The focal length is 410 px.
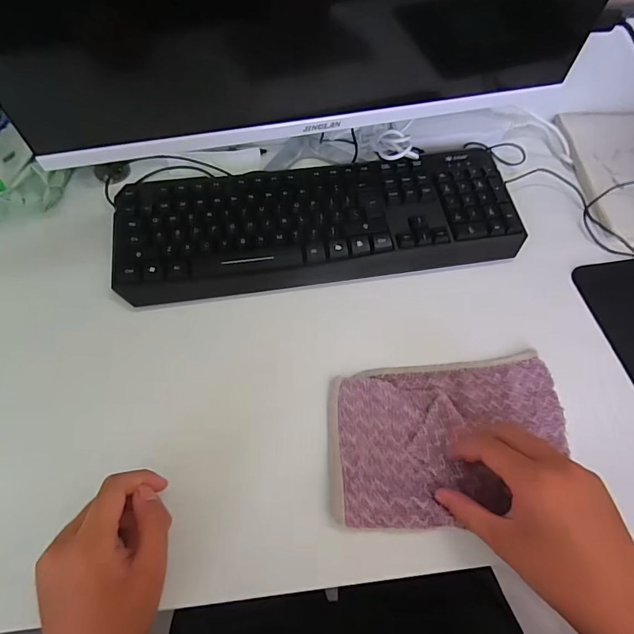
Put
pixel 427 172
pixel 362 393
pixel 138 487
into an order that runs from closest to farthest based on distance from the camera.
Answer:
pixel 138 487 < pixel 362 393 < pixel 427 172

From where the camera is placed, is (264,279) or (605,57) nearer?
(264,279)

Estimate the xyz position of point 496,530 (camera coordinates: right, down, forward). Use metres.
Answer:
(0.119, 0.141, 0.269)

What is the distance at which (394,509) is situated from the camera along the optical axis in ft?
1.001

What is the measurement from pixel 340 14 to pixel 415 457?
656mm

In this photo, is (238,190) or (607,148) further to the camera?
(607,148)

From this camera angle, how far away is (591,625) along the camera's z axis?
9.09 inches

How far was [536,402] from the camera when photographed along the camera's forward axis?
1.179 ft

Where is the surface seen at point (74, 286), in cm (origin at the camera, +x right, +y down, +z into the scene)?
(-34.1, -4.3, 57.2)

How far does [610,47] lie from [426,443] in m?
0.642

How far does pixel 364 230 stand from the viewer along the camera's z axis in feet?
1.427

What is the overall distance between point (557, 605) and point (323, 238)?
1.127 feet

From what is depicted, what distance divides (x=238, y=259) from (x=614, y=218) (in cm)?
42.7

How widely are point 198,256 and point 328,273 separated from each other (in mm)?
135

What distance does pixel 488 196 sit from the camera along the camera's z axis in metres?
0.454

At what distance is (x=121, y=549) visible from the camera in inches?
10.40

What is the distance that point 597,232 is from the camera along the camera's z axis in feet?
1.505

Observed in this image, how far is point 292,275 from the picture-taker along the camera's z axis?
423 mm

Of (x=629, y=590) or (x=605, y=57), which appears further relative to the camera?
(x=605, y=57)

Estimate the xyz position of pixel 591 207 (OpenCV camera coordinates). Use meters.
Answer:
(0.324, -0.129, 0.478)

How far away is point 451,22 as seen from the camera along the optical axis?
693 mm

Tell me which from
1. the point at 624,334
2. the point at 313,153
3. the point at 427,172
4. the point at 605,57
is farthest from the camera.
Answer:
the point at 605,57

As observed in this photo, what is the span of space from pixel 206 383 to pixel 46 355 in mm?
309
